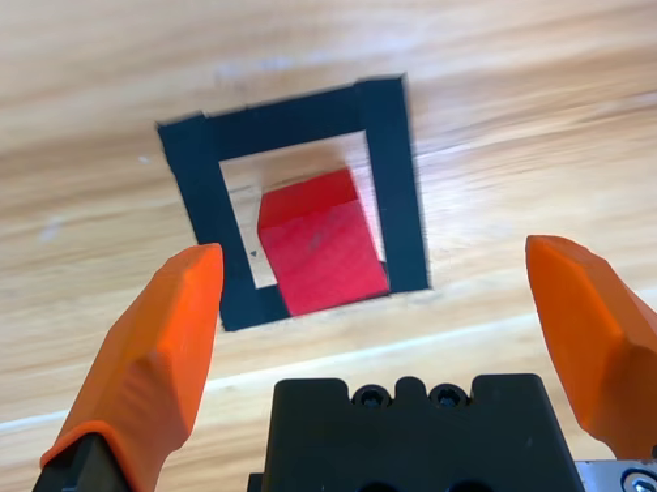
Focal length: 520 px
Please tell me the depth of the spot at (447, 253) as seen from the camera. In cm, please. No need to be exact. About 24 centimetres from the camera.
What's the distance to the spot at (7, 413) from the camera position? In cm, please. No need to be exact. Somewhere near 26 centimetres.
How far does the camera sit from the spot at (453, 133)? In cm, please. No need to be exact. It's 22 centimetres away.
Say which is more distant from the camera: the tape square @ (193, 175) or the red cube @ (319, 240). Farther: the tape square
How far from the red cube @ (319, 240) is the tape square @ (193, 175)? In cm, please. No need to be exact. Just about 7 centimetres.
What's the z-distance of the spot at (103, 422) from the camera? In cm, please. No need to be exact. 8 centimetres.
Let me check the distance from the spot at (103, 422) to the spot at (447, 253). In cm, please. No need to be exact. My estimate is 19 centimetres.
